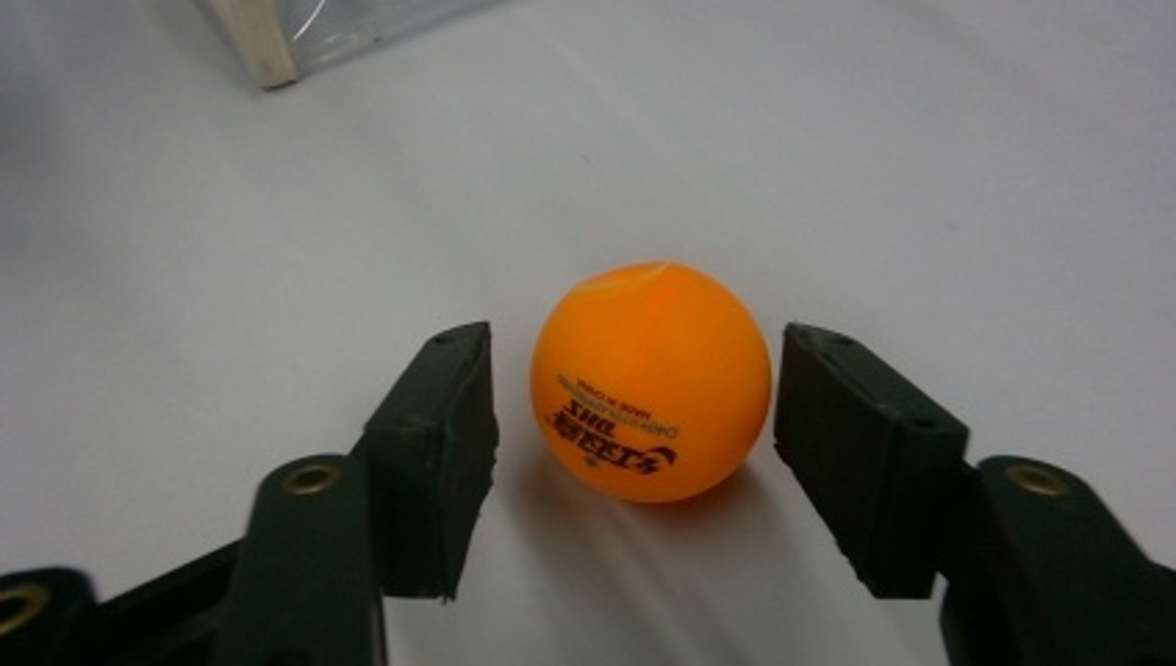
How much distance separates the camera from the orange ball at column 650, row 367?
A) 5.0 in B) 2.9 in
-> B
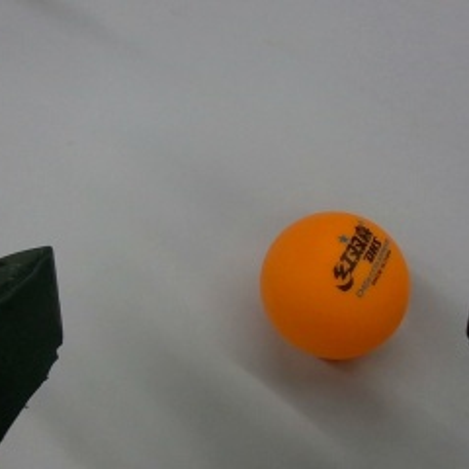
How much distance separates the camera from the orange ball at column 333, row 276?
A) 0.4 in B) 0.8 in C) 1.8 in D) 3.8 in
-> D
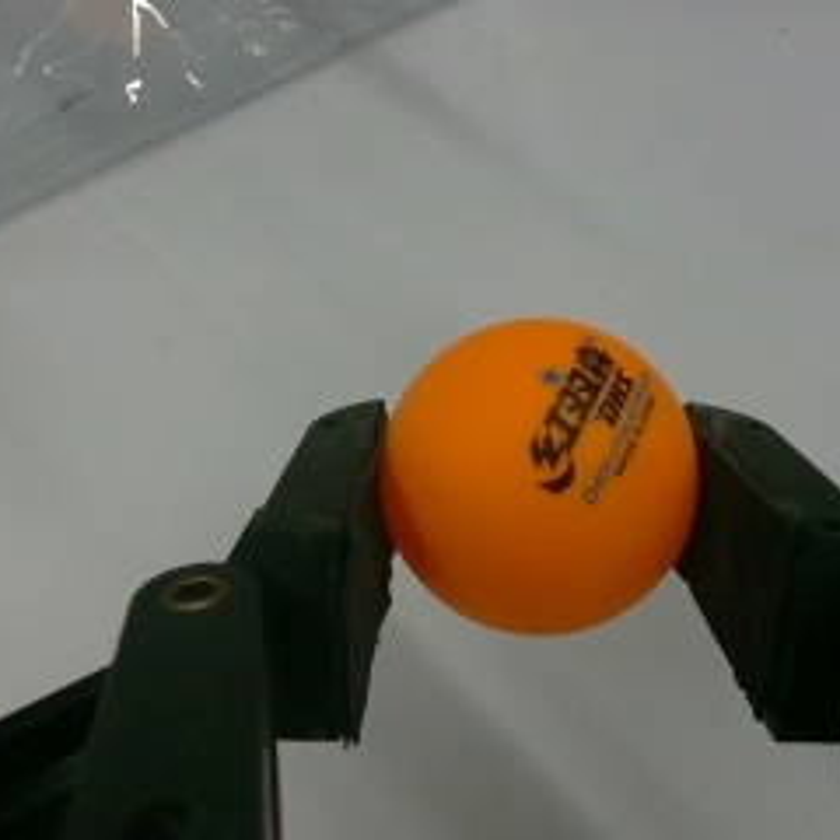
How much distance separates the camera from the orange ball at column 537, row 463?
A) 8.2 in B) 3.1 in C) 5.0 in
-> B
